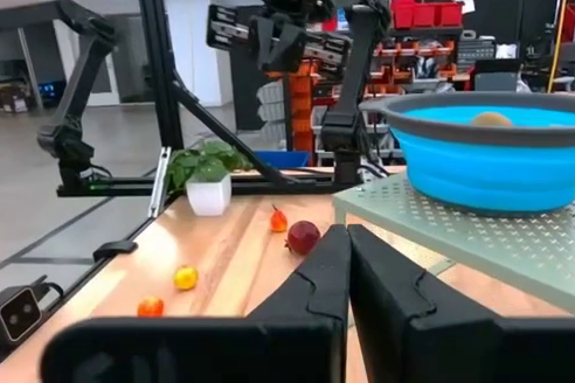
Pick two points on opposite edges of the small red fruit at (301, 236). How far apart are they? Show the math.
True size ≈ 4.9 cm
Edge pixels: (292, 251), (311, 223)
Apparent size = √((311 - 292)² + (251 - 223)²) = 34 px
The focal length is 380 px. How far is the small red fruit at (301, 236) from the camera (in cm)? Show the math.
Distance = focal length × true size / apparent size = 380 × 4.9 / 34 = 54.8 cm
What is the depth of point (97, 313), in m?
0.447
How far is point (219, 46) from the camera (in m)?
0.500
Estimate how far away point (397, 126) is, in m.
0.312
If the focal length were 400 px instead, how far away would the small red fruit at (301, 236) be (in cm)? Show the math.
Distance = focal length × true size / apparent size = 400 × 4.9 / 34 = 57.6 cm
